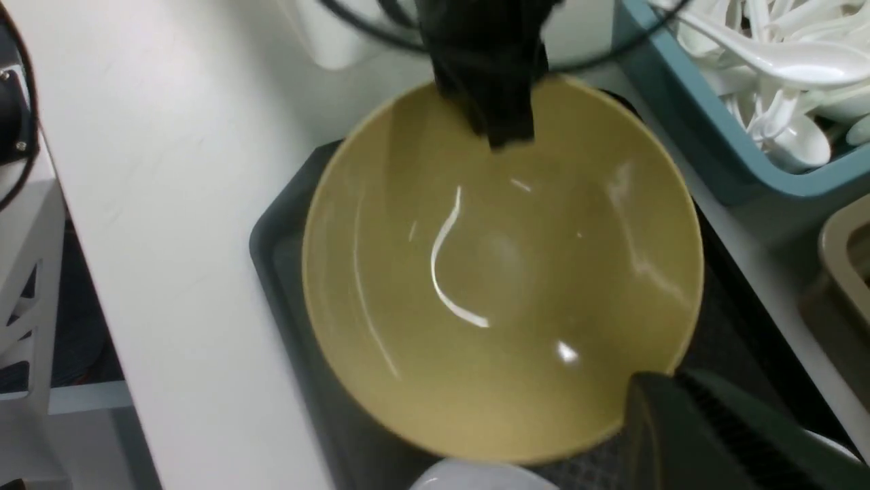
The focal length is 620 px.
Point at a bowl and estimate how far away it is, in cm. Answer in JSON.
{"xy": [503, 271], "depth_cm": 36.3}
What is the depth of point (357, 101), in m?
0.475
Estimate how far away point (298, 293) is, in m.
0.416
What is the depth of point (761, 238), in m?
0.447
